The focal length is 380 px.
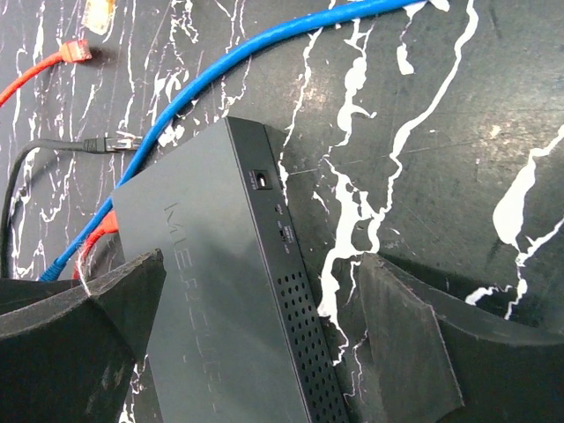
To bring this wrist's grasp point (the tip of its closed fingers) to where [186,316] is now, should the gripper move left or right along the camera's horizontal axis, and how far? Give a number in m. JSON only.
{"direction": "left", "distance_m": 0.037}

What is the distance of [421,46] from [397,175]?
0.047 m

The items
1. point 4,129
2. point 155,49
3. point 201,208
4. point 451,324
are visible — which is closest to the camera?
point 451,324

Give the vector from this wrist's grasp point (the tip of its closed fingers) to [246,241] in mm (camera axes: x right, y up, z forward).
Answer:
(-6, 7, 10)

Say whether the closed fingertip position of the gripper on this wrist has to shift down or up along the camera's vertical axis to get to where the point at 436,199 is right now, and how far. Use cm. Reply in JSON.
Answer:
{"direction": "up", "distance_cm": 2.3}

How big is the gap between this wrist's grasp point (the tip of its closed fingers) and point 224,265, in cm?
2.5

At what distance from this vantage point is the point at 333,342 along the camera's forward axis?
16.5cm

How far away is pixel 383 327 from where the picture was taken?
0.117 meters

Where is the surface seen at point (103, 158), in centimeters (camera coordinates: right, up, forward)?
(-12.6, 3.8, 26.8)

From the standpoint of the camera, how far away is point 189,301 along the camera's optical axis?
0.183 meters

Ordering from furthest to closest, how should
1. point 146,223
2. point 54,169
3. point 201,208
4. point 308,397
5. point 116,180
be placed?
point 54,169 > point 116,180 > point 146,223 > point 201,208 > point 308,397

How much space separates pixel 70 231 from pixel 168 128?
14.7cm

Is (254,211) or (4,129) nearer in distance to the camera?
(254,211)

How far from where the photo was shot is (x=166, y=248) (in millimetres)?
190

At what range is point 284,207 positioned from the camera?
17.3 cm

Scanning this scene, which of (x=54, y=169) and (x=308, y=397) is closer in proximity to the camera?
(x=308, y=397)

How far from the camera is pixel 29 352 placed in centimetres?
6.9

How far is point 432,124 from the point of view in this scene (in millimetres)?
136

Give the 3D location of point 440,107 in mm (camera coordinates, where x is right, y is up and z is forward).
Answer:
(55, 37, 134)

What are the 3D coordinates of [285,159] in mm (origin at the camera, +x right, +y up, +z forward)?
(2, 23, 175)

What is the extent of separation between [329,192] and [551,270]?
0.269ft

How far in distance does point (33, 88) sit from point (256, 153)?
276mm

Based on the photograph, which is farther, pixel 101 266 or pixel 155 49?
pixel 101 266

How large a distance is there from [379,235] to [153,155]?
150mm

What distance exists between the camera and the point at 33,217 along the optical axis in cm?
34.7

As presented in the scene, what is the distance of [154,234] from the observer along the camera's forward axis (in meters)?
0.195
